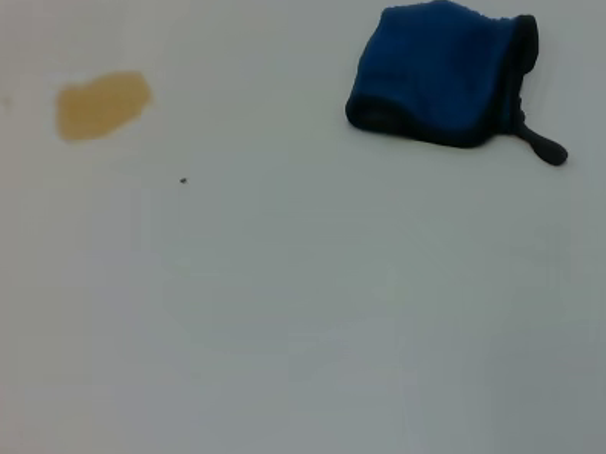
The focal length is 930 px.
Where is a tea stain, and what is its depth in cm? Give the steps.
Location: (103, 103)
Edge pixels: (55, 119), (151, 92)
Size in the image = √((151 − 55)² + (119 − 92)²) = 100 px
Physical size ≈ 6.7 cm
Distance = focal length × physical size ÷ size in the image = 930 × 6.7 ÷ 100 = 62.3 cm
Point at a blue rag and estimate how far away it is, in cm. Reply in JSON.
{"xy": [444, 74], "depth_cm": 62.4}
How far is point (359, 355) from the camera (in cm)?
52.6
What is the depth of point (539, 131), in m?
0.608
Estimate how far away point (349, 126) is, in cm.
62.0
